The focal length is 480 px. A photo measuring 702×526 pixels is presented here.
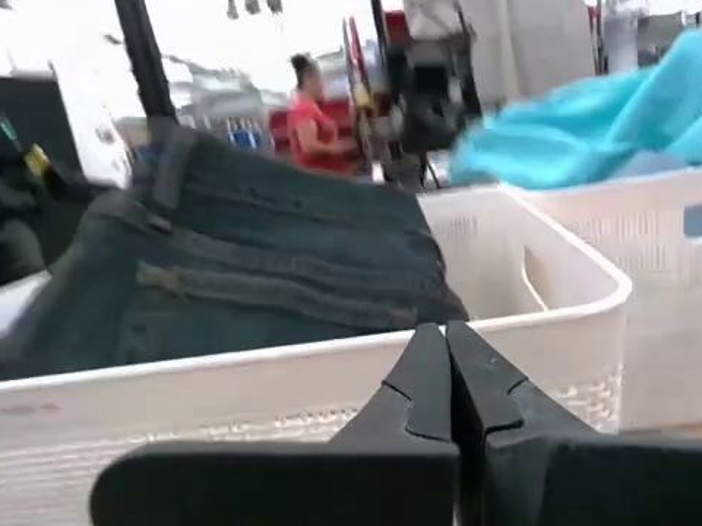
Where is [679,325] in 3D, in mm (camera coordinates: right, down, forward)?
(250, 47, 341)

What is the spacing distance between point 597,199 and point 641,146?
0.386 ft

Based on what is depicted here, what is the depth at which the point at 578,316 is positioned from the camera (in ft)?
0.497

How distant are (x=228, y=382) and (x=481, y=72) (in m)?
2.202

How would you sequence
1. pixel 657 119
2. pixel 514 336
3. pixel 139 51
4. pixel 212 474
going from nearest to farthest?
pixel 212 474
pixel 514 336
pixel 657 119
pixel 139 51

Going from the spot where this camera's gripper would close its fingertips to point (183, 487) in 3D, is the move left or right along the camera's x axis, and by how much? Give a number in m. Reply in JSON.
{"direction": "left", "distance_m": 0.031}

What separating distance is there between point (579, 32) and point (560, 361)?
2.288 m

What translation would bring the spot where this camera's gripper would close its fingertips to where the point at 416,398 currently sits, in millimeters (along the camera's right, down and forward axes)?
(-9, 1, -39)

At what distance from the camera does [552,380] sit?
0.521 feet

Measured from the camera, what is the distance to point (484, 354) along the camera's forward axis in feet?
0.279

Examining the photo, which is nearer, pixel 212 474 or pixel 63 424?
pixel 212 474

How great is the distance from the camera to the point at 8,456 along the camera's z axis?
180 mm

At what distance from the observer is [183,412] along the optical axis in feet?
0.552

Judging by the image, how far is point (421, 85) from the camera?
0.563 metres

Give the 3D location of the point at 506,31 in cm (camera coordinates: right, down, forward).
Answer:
(68.2, -101.1, 202.0)

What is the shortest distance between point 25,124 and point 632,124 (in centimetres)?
297.9

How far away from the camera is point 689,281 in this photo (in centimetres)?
33.0

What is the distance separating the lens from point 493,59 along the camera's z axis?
2.058 metres

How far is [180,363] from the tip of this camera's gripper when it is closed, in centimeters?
9.7

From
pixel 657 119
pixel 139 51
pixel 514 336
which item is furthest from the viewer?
pixel 139 51

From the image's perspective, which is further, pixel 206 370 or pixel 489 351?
pixel 206 370

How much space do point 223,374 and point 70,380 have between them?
5.4 centimetres

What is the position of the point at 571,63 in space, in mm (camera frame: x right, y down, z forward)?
(971, -880, 2018)

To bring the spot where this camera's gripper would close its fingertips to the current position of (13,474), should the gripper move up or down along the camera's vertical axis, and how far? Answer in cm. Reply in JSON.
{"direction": "down", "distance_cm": 5.9}

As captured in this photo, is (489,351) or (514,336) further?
(514,336)

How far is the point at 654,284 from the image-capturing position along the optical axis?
0.334m

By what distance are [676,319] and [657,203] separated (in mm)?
94
